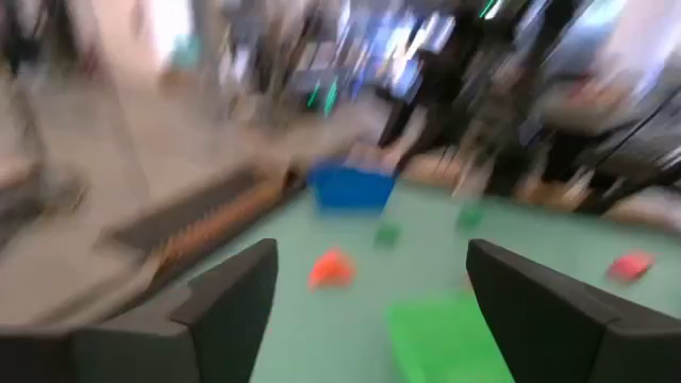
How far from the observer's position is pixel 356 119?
4.689 metres

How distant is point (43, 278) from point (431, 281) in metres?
1.981

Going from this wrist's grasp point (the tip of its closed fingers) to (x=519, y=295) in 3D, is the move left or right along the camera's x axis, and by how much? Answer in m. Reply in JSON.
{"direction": "right", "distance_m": 0.031}

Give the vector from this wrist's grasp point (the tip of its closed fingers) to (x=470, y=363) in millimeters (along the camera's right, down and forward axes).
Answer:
(119, 152, 237)

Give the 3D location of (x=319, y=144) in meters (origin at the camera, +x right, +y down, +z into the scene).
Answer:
(-0.250, -0.545, 3.700)

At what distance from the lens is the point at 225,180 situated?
2.737 metres

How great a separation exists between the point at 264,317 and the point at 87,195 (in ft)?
9.567

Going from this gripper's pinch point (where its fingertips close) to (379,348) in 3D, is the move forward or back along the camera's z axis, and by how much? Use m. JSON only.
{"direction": "forward", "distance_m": 0.250}

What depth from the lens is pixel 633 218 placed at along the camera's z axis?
0.650m

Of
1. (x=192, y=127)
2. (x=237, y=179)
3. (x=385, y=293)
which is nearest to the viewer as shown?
(x=385, y=293)

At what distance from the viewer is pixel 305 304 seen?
0.412m

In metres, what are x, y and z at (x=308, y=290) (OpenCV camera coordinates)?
(-0.044, 0.121, 0.434)

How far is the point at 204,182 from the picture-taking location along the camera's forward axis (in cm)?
269.0

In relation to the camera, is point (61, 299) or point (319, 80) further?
point (319, 80)

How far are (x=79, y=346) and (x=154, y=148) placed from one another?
146.82 inches

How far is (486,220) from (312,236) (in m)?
0.321

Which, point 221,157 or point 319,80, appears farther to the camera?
point 319,80

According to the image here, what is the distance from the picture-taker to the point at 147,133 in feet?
12.040

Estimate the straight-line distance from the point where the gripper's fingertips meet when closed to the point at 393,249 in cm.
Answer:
43.0

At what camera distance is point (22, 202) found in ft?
7.411

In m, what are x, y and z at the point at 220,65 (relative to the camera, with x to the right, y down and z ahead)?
(-1.556, -1.649, 4.358)

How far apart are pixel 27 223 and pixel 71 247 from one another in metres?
0.482

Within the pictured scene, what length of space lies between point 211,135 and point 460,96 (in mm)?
3757

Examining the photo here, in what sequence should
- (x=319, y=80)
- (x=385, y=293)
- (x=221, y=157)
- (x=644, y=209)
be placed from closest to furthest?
(x=385, y=293), (x=644, y=209), (x=221, y=157), (x=319, y=80)

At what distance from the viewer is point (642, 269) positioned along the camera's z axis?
498mm

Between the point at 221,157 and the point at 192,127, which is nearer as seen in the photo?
the point at 221,157

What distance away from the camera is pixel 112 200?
2361 millimetres
